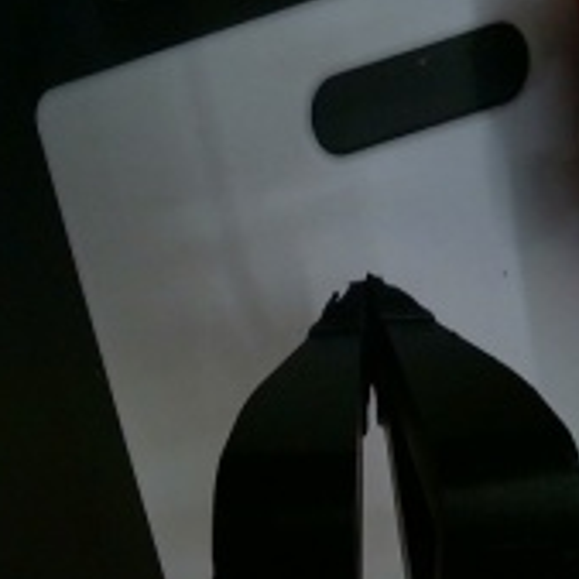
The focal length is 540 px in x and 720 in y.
Give the 3D distance separating the spot at pixel column 196, row 135 and the spot at pixel column 176, row 320.
5.5 centimeters.

Estimate the camera's range to the spot at pixel column 196, row 135.
20.5 centimeters.

is the spot at pixel column 190, row 224 closer than 11 centimeters to the camera
Answer yes or no.
No.

How far does the spot at pixel column 66, row 371 sit from the spot at pixel column 190, row 224?
6.8 centimeters.

If I drew a straight line from the spot at pixel column 35, row 491 to the spot at pixel column 59, row 114, how long would it be?
11.7 centimeters.

